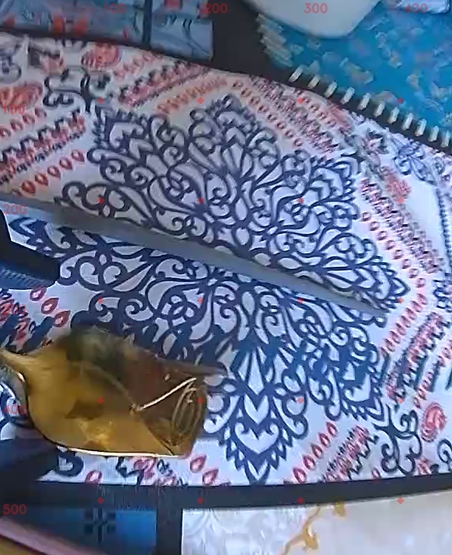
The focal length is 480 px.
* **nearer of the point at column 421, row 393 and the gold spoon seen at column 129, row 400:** the gold spoon seen at column 129, row 400
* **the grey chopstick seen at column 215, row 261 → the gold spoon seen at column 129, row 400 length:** 5.8 centimetres
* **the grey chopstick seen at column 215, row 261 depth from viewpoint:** 15.6 centimetres
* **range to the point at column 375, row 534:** 14.0 centimetres
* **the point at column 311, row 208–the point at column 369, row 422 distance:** 8.3 centimetres
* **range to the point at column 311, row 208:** 18.4 centimetres
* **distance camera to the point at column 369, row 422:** 15.7 centimetres
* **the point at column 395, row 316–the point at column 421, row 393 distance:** 3.2 centimetres
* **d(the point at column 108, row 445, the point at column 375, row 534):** 9.8 centimetres
